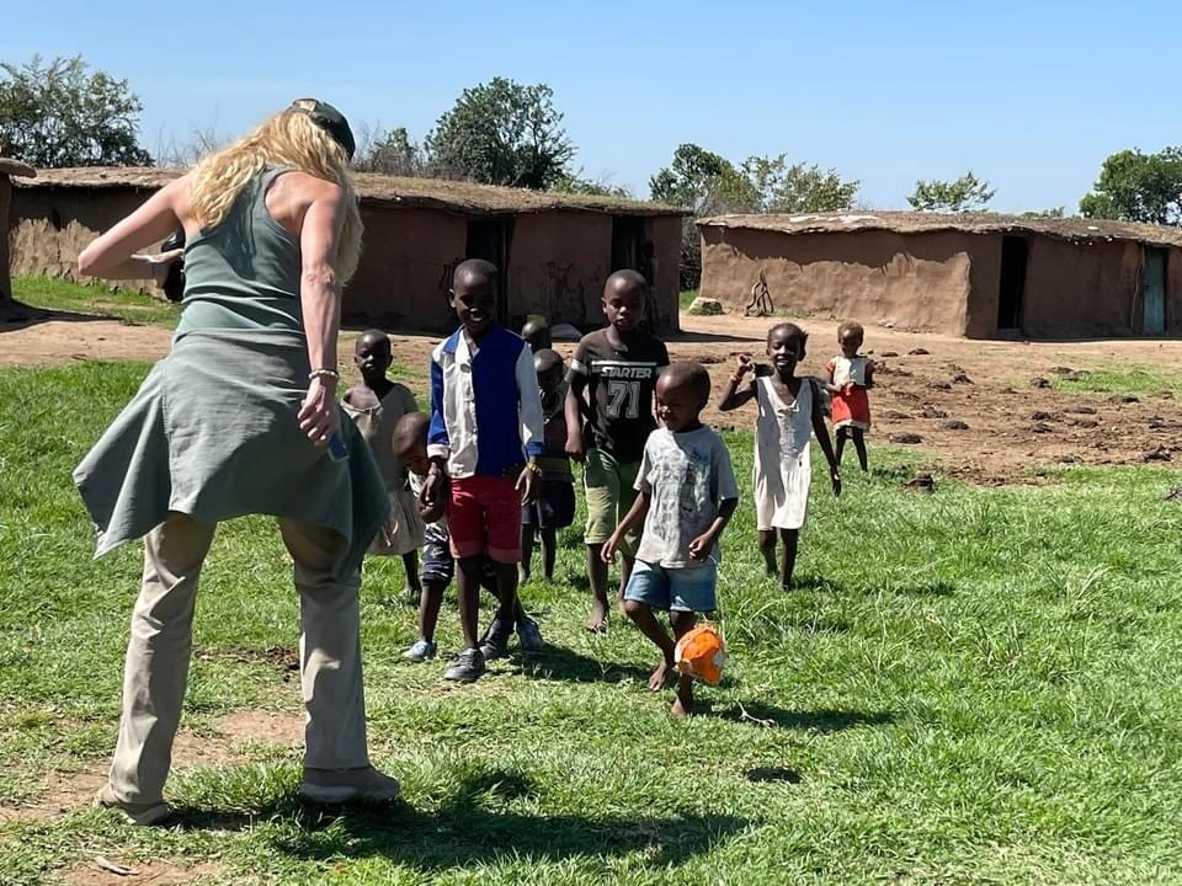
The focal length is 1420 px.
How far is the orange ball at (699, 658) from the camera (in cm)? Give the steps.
Edges: (704, 623), (704, 683)
Actual size ≈ 19.6 cm
Apparent size = 683 - 623 = 60 px
Depth = focal length · actual size / apparent size = 1420 · 19.6 / 60 = 463.9 cm
